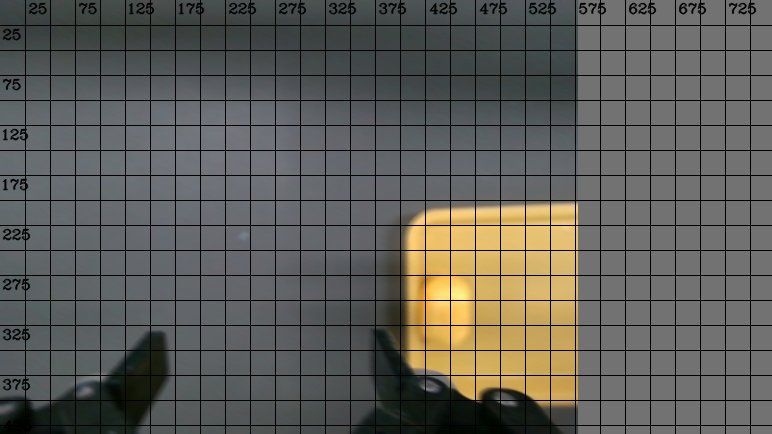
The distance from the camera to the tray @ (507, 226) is 47 cm.
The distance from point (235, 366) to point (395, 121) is 40 cm.
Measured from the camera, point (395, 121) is 46 cm away.
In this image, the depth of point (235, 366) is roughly 50 cm.
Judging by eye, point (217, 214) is 48 cm from the camera.
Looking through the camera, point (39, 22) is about 46 cm away.
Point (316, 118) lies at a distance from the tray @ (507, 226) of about 29 cm.
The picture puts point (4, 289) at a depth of 49 cm.
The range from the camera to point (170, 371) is 50 cm.
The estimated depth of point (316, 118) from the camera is 46 cm.
